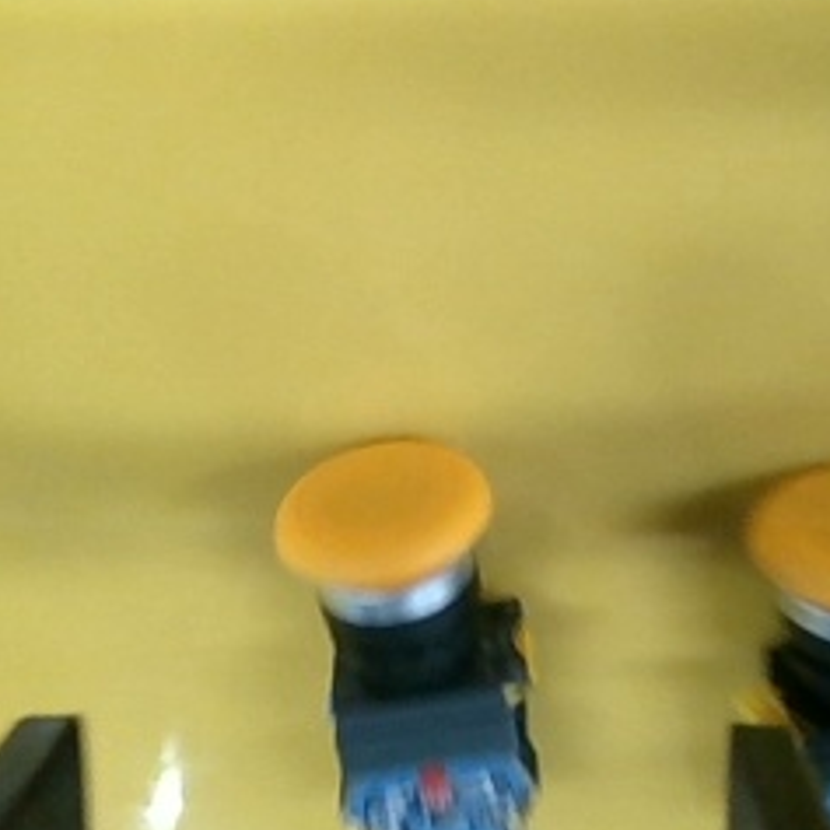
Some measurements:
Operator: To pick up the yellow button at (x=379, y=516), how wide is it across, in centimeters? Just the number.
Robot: 3.9
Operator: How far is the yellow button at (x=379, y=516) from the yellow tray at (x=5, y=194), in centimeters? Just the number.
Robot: 8.6
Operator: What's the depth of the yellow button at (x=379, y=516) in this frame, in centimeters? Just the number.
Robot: 23.8
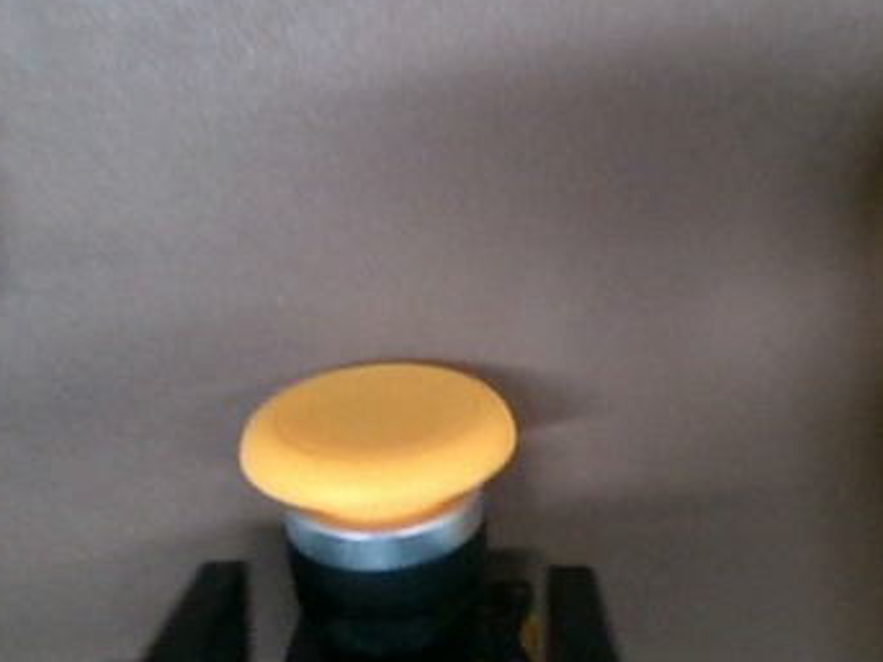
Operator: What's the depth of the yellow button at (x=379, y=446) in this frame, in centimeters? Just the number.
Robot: 13.6
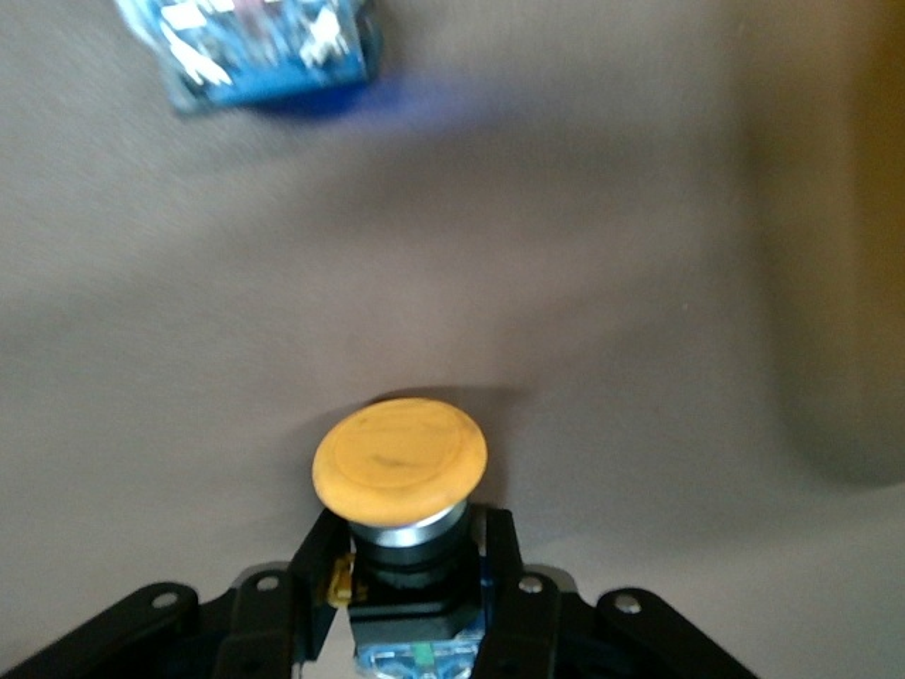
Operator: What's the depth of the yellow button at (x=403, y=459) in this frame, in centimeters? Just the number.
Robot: 12.7
